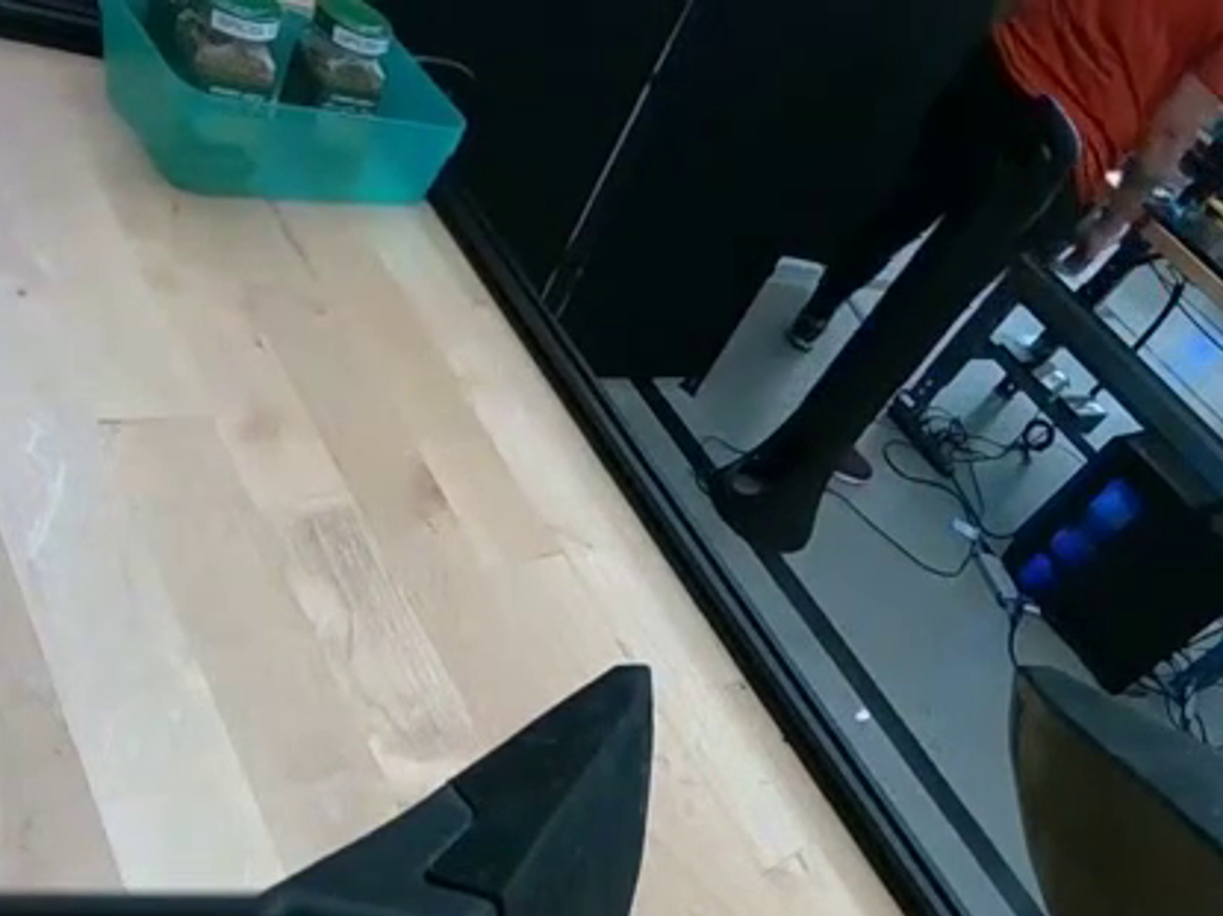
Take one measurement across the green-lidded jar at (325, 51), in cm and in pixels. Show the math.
Real size ≈ 4.5 cm
Edge pixels: (298, 48), (377, 59)
Size in the image = √((377 − 298)² + (59 − 48)²) = 80 px
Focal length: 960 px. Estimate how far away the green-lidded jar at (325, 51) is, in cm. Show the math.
Depth = focal length × real size ÷ size in the image = 960 × 4.5 ÷ 80 = 54.0 cm
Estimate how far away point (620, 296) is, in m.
1.901
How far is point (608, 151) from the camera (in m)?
1.591
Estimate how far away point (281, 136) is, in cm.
55.8
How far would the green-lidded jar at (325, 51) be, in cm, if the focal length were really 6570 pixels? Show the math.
Depth = focal length × real size ÷ size in the image = 6570 × 4.5 ÷ 80 = 369.6 cm
